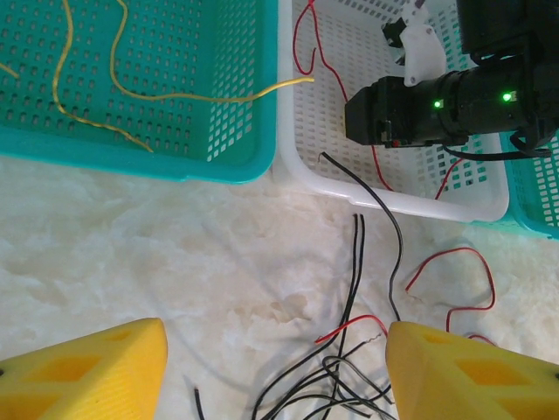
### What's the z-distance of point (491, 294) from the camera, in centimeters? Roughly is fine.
about 46 cm

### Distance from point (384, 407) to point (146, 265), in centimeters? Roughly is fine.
about 28 cm

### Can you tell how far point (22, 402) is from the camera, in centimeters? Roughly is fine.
about 6 cm

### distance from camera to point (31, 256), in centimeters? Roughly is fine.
about 26 cm

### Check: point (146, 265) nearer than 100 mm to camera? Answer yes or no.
no

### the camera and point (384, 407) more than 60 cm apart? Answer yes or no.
no

